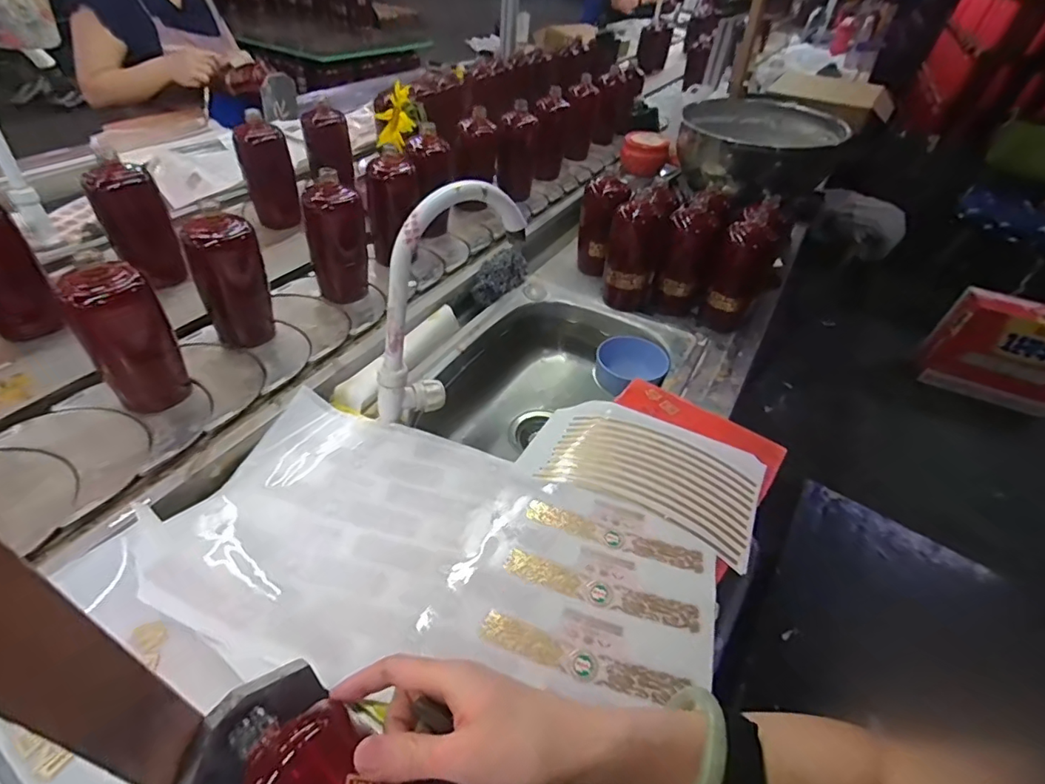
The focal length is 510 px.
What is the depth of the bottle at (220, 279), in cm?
67.3
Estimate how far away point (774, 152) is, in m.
1.035
